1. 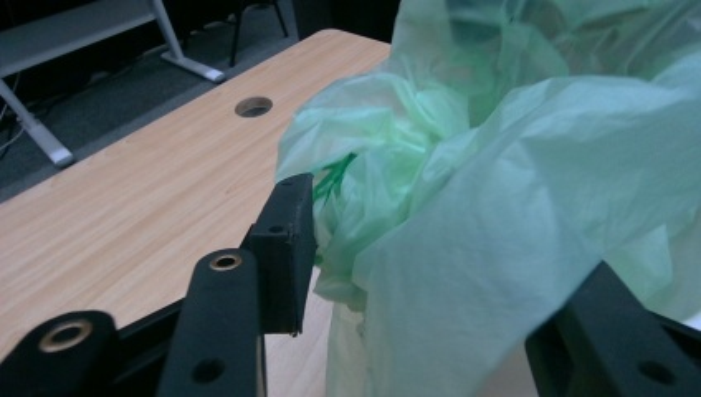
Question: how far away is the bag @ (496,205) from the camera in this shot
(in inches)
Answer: Depth: 2.9 inches.

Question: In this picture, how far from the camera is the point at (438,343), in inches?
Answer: The depth is 2.8 inches.

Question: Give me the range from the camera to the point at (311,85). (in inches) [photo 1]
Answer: It's 19.8 inches away.

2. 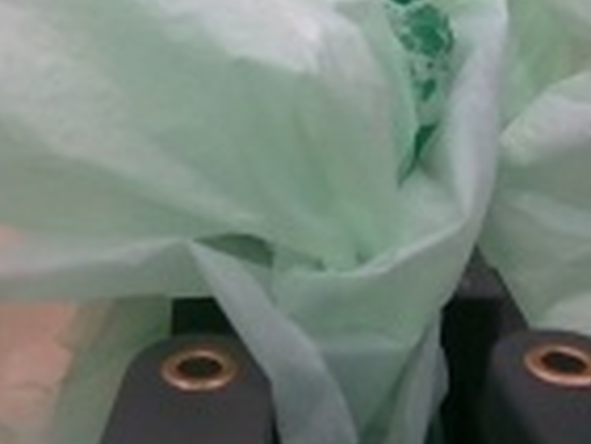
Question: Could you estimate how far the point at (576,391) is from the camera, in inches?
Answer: Looks like 2.7 inches.

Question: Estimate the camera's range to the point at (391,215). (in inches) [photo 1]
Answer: Roughly 4.6 inches from the viewpoint.

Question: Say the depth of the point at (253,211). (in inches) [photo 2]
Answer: Roughly 3.4 inches.

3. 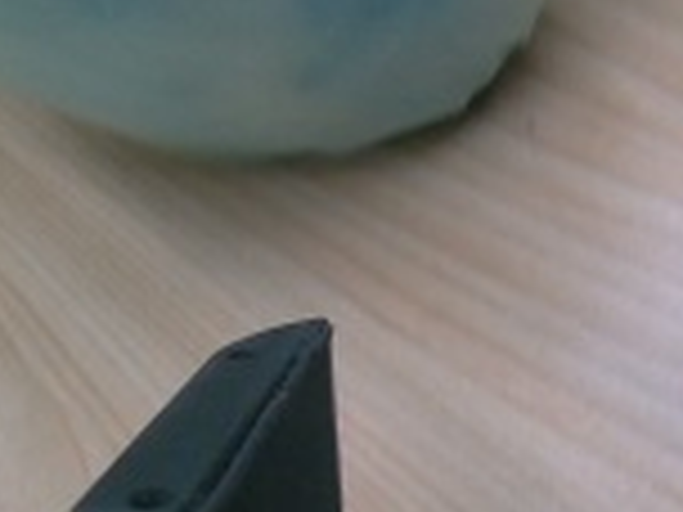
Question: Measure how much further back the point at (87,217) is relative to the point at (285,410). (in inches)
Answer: Something like 4.6 inches.

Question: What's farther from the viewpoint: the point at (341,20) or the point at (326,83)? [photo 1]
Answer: That's the point at (341,20).

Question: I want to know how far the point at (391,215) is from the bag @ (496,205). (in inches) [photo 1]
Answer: roughly 1.9 inches

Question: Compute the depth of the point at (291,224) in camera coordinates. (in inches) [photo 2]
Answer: I'd estimate 3.4 inches.

